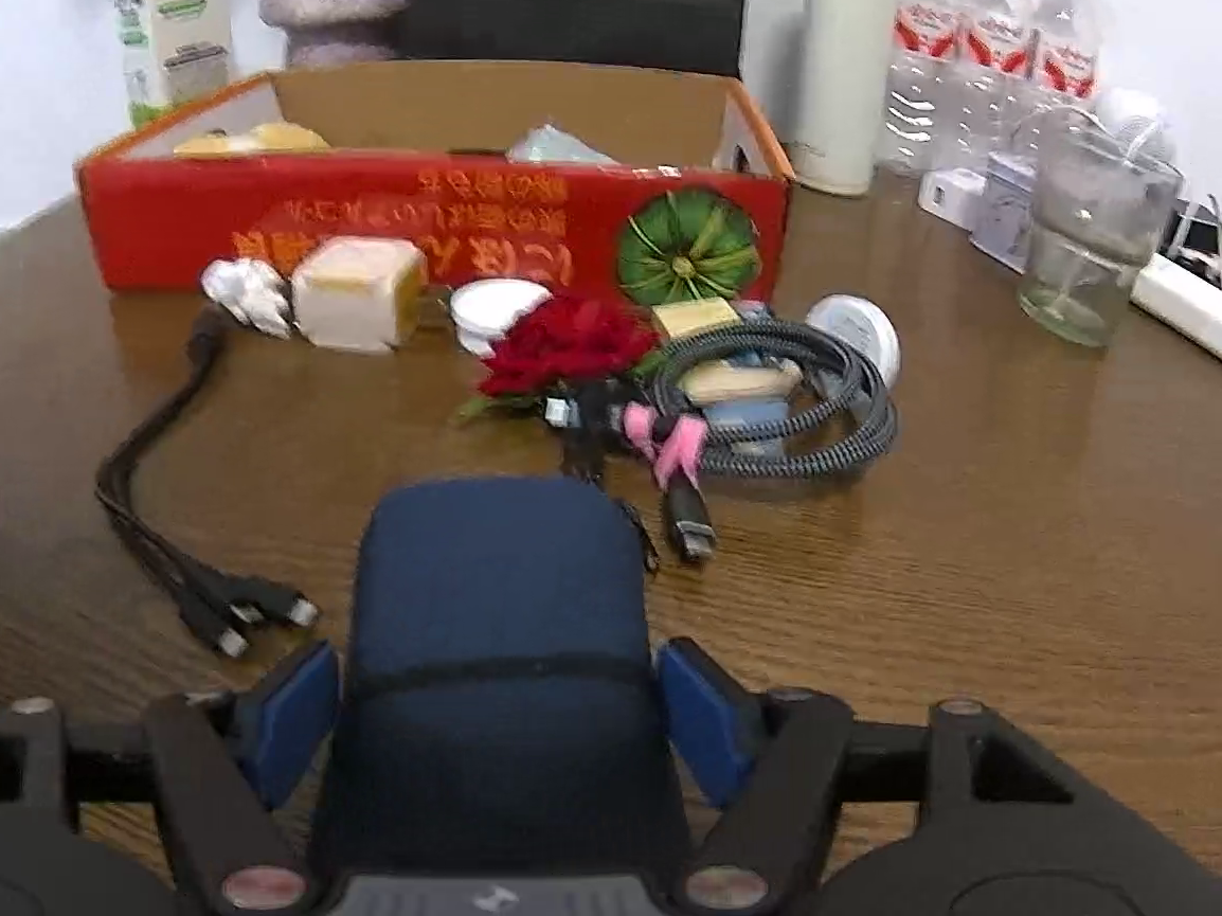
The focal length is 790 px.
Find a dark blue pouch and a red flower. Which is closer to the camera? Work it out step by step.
Dark blue pouch: at (502, 608), depth ≈ 14.5 cm
Red flower: at (571, 341), depth ≈ 25.8 cm
Depths: 14.5 < 25.8
Answer: dark blue pouch
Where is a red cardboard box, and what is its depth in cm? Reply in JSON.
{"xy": [433, 225], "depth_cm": 31.1}
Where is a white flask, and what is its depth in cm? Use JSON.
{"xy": [851, 23], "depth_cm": 41.2}
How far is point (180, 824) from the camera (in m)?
0.064
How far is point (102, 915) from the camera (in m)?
0.048
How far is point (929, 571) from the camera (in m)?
0.212
